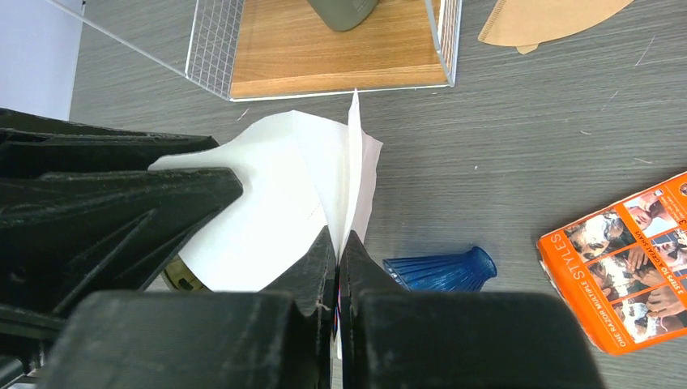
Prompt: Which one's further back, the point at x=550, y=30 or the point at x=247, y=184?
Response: the point at x=550, y=30

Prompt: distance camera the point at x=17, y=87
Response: 25.2 inches

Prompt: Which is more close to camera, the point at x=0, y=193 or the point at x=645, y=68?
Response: the point at x=0, y=193

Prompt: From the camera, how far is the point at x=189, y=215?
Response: 5.9 inches

